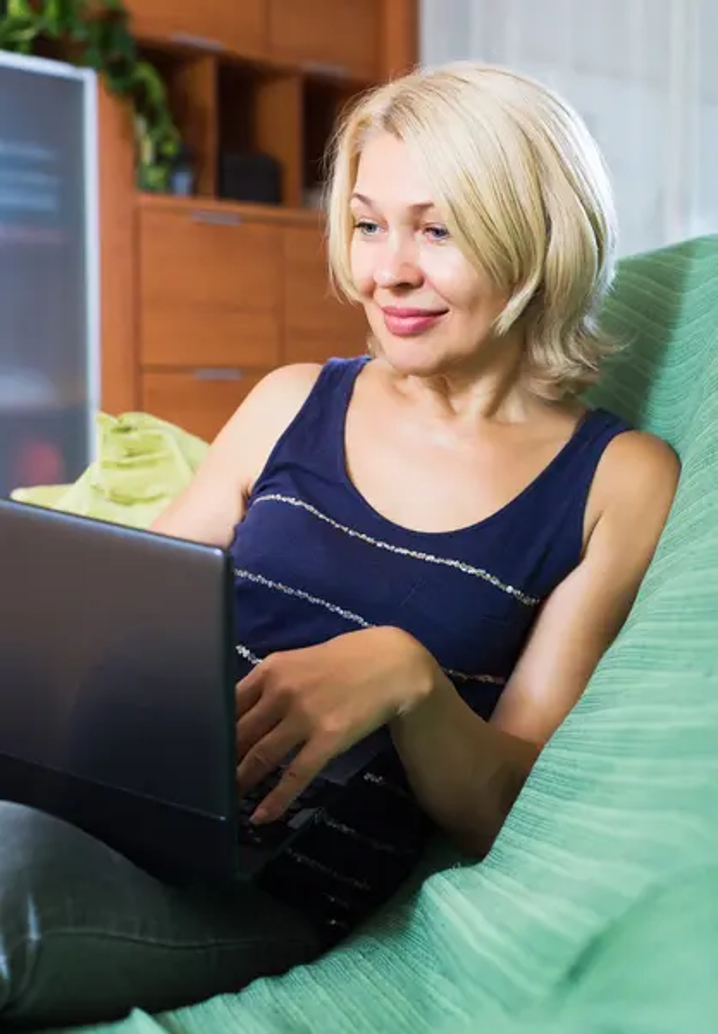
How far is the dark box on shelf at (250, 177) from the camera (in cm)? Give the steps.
Opposite edges: (219, 179), (281, 178)
Real size ≈ 18.6 cm
Size in pixels = √((281 − 219)² + (179 − 178)²) = 62 px
Focal length ≈ 1220 px
Depth = focal length × real size ÷ size in pixels = 1220 × 18.6 ÷ 62 = 366.0 cm
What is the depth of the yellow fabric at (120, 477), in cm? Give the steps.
Opposite edges: (11, 498), (206, 445)
Real size ≈ 25.1 cm
Size in pixels = √((206 − 11)² + (498 − 445)²) = 202 px
Depth = focal length × real size ÷ size in pixels = 1220 × 25.1 ÷ 202 = 151.6 cm
